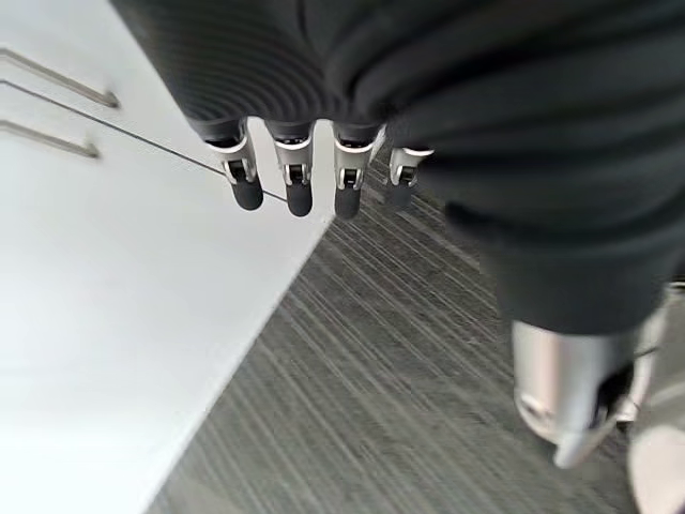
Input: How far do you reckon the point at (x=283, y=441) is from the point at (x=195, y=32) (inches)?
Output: 34.6 inches
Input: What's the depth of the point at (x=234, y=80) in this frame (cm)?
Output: 7.2 centimeters
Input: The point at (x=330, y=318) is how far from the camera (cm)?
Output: 75.3 centimeters
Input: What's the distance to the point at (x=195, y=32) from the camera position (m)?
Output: 0.058 meters
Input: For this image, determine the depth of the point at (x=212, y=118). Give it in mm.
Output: 92 millimeters
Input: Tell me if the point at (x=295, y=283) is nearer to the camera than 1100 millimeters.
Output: yes
